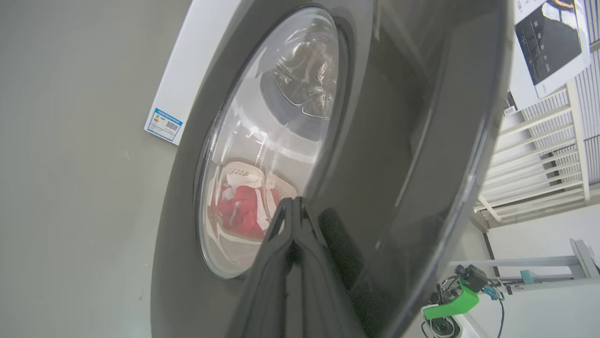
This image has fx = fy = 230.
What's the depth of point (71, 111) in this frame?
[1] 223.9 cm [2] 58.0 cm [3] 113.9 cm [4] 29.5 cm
2
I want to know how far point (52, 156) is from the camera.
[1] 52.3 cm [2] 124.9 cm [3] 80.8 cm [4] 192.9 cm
1
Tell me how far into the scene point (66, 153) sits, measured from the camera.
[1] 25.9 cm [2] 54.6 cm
2
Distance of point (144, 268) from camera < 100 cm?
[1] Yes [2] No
1
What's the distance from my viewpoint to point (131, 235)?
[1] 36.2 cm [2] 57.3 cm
2
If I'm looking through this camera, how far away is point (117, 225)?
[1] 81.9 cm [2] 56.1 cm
2
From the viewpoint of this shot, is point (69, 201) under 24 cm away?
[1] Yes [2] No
2
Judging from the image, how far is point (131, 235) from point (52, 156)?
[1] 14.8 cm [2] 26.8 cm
2
